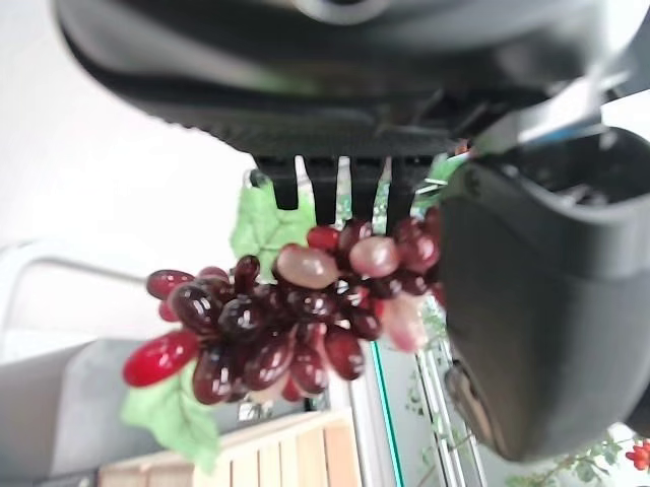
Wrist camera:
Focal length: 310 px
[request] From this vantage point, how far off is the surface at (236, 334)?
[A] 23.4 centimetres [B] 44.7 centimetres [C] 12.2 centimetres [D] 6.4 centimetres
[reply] C
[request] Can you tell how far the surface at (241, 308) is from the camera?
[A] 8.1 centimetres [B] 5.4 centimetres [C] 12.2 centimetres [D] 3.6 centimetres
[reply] C
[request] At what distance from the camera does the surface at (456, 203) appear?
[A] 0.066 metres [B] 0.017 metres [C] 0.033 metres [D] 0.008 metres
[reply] A
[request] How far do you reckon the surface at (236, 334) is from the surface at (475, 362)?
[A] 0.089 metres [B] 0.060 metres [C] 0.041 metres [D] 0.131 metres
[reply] A
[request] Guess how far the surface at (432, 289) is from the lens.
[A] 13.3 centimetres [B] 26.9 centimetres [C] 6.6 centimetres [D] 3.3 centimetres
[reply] A
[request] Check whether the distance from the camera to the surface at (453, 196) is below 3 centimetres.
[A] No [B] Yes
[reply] A
